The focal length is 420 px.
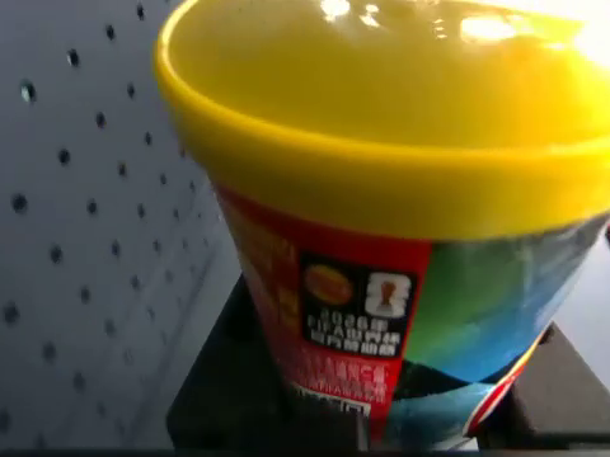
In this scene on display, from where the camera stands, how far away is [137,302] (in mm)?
205

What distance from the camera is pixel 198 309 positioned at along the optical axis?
26.1 cm

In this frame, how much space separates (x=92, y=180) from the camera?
0.168 m

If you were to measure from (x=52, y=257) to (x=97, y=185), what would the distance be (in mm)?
33

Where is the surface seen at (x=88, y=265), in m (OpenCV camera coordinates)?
(-0.084, 0.015, 0.169)

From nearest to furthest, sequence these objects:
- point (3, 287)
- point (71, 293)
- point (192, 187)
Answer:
1. point (3, 287)
2. point (71, 293)
3. point (192, 187)

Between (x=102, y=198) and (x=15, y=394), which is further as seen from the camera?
(x=102, y=198)

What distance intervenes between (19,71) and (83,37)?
0.033m

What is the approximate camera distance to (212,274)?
0.917 feet

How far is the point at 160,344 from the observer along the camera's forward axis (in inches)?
9.01

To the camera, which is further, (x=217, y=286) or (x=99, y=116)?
(x=217, y=286)

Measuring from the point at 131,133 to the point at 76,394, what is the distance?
0.110 metres

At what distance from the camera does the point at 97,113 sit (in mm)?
170

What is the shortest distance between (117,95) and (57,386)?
11.5cm

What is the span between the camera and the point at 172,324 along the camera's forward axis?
24.0cm

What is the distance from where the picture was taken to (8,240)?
5.24 inches

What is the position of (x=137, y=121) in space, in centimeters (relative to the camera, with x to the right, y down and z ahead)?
(-7.5, -4.8, 19.4)

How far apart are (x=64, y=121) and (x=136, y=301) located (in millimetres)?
89

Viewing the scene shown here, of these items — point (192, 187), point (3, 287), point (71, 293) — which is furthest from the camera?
point (192, 187)

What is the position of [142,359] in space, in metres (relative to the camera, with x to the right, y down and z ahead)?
(-0.080, 0.066, 0.213)

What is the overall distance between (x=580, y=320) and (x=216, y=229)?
240 mm

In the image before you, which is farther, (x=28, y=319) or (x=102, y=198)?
(x=102, y=198)

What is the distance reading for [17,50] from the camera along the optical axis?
13.1cm
